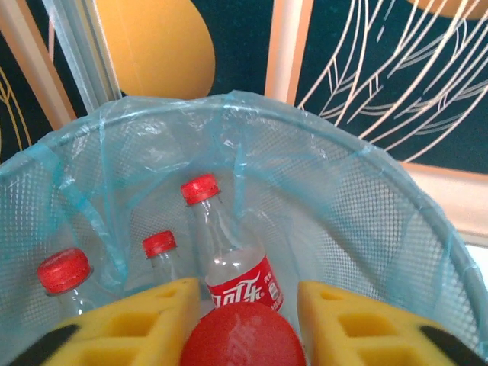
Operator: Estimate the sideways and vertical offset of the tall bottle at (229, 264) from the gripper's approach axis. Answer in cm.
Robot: left: 1.2 cm and down: 8.6 cm
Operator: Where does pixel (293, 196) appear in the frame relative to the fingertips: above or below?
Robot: above
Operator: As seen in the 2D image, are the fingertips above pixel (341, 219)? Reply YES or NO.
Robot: NO
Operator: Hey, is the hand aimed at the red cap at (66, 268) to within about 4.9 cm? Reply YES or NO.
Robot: NO
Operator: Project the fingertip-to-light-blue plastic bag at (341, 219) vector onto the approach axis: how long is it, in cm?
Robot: approximately 11.4 cm
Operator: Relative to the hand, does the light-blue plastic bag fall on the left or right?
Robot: right
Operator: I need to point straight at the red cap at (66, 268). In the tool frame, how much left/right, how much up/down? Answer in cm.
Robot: left: 10.8 cm and down: 5.3 cm
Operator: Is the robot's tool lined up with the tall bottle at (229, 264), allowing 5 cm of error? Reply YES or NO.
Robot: NO
